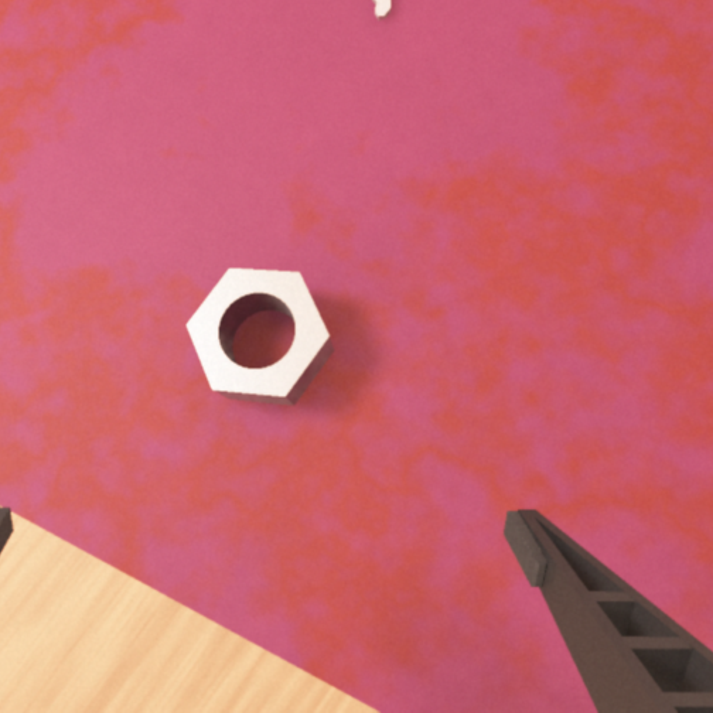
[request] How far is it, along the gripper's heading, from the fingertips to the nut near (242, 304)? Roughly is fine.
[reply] ~95 mm
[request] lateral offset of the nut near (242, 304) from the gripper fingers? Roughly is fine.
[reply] 6 mm to the left
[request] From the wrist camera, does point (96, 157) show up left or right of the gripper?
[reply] Left
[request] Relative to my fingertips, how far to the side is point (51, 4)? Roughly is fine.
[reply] 87 mm to the left
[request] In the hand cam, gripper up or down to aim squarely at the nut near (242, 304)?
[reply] Up
